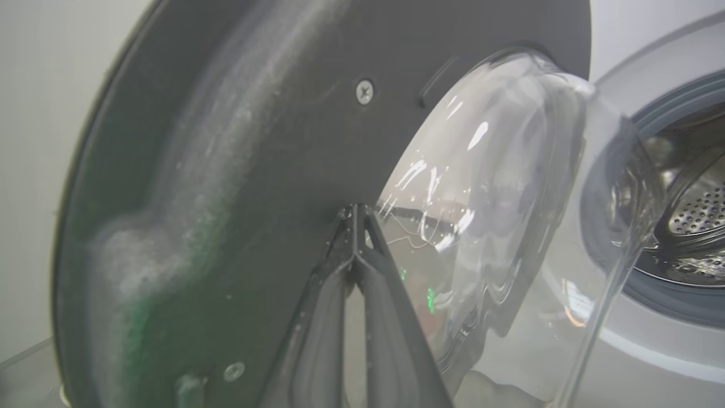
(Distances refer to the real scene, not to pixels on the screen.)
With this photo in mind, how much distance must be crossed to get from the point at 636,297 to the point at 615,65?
340 millimetres

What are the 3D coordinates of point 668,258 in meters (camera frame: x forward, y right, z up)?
(0.390, 0.459, -0.091)

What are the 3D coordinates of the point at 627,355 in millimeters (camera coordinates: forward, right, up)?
(414, 422, -248)

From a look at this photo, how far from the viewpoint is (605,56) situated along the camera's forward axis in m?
0.320

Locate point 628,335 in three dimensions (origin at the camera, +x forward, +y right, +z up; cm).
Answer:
(42.0, 42.6, -21.9)

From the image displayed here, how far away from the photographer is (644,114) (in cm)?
33.3

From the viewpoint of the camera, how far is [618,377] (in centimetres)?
43.2

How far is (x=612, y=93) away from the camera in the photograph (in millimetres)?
345

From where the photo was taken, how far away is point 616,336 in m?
0.428

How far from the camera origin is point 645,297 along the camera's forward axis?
395mm

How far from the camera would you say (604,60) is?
0.322m

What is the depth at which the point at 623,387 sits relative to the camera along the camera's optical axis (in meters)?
0.433

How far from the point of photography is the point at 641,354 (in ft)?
1.338
